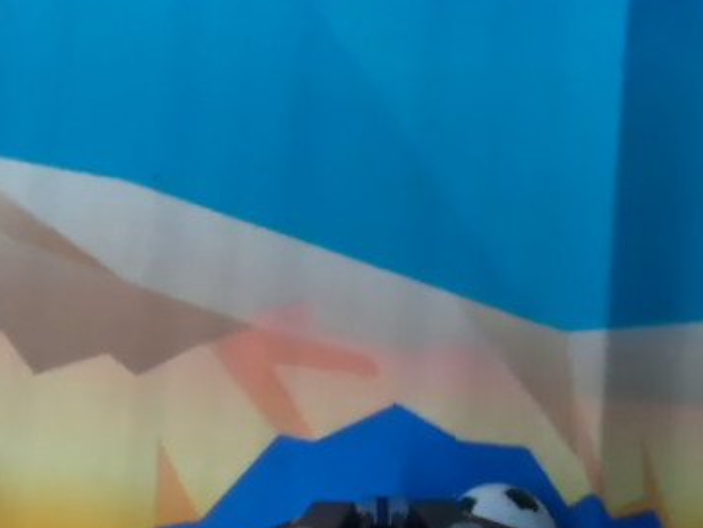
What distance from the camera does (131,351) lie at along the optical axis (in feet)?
0.930

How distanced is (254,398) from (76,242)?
7.5 centimetres

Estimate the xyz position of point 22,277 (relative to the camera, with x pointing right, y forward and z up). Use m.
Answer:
(-0.104, 0.286, -0.004)

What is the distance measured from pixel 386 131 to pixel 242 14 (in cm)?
6.0

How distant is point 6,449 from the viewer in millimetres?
282

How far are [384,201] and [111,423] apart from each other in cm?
11.1

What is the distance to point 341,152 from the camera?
285 millimetres

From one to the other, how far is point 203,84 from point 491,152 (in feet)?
0.315

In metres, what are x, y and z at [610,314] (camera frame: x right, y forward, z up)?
(0.083, 0.277, -0.016)

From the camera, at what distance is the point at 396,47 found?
0.940ft

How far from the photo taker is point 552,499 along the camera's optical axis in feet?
0.899

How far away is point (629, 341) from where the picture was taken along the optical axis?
27.6cm

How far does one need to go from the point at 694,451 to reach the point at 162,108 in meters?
0.202

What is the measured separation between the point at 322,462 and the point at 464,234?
85mm

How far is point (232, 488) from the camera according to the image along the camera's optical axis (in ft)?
0.916

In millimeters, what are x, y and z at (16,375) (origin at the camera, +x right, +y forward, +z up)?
(-105, 284, -35)

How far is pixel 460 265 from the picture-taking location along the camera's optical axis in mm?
281

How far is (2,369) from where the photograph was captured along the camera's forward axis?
0.284m
